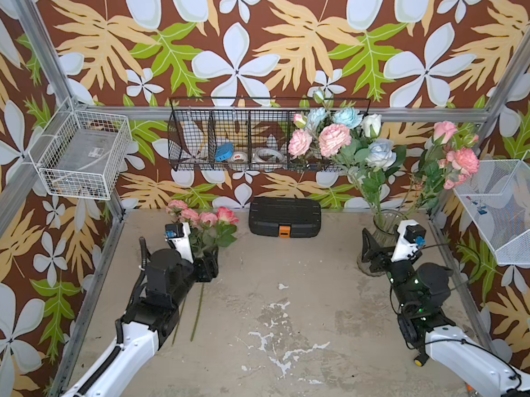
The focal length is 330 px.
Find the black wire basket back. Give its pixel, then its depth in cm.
(212, 134), 98.6 cm
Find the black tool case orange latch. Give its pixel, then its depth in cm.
(271, 217), 114.6 cm
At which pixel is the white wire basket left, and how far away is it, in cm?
(83, 154), 87.1 cm
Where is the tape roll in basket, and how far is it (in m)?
(269, 154), 1.002 m
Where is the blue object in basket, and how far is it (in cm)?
(223, 152), 97.1 cm
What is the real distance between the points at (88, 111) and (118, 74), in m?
0.138
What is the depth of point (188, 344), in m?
0.911
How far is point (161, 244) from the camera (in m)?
1.128
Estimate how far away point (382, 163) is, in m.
0.796
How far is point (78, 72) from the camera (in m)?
0.880
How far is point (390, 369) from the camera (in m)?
0.868
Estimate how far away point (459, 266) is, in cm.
113.5
